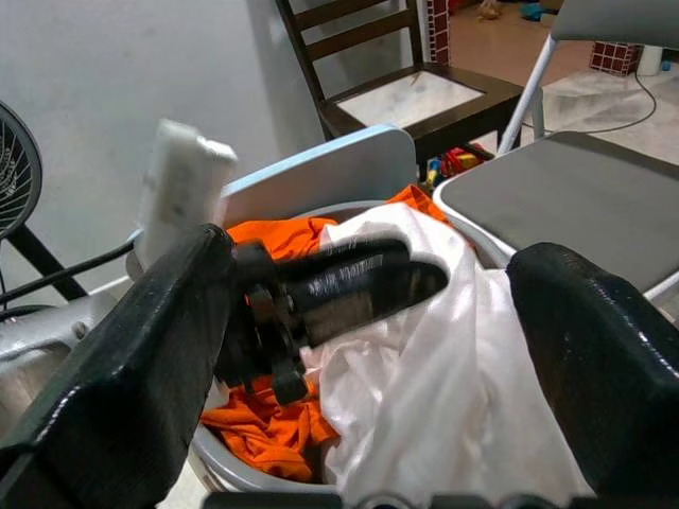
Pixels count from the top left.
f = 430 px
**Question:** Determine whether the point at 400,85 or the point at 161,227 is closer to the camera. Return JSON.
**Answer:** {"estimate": "point at 161,227"}

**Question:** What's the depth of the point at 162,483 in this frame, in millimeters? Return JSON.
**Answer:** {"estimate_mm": 69}

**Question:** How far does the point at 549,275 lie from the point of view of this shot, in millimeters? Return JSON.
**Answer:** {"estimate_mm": 85}

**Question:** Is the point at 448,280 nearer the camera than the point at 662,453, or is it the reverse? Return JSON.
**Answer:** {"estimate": "point at 662,453"}

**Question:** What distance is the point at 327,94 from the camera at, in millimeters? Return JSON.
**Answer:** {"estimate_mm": 1248}

